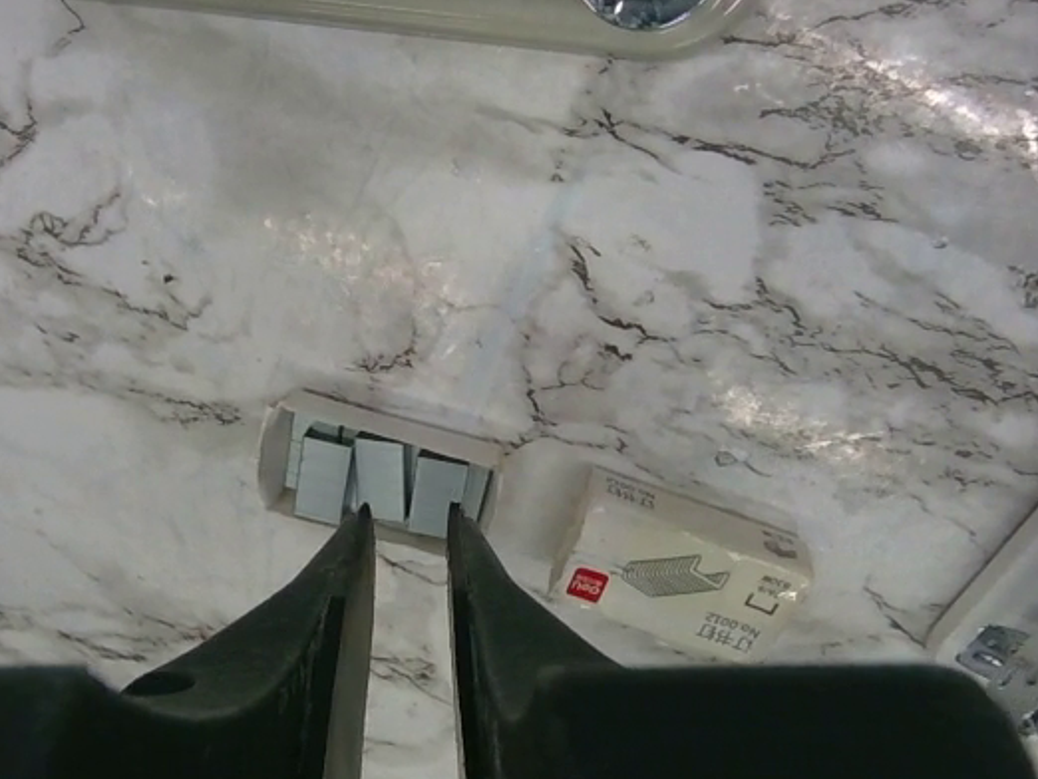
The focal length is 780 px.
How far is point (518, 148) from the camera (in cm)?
16.3
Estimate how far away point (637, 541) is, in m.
0.181
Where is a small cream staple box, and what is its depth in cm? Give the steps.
Pixel: (691, 573)
Edge pixels: (571, 534), (794, 611)
Size in pixels = sqrt((794 - 571)^2 + (611 - 534)^2) = 236 px
True size: about 5.5 cm
Depth = focal length * true size / size in pixels = 780 * 5.5 / 236 = 18.2 cm
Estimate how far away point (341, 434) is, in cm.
19.4
